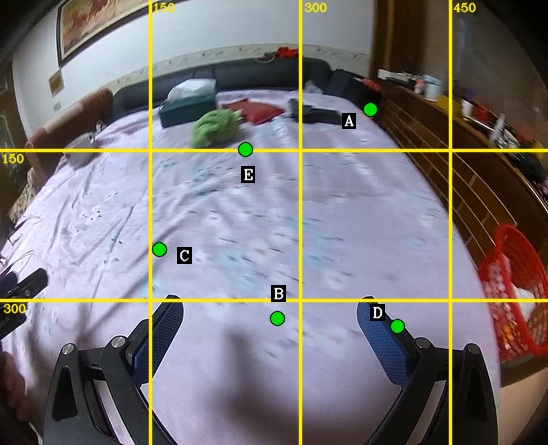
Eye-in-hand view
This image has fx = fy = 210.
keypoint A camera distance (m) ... 1.020
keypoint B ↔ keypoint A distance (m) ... 1.360
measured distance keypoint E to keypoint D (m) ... 0.312
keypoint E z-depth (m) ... 0.311
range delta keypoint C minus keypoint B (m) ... 0.040
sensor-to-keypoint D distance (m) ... 0.073
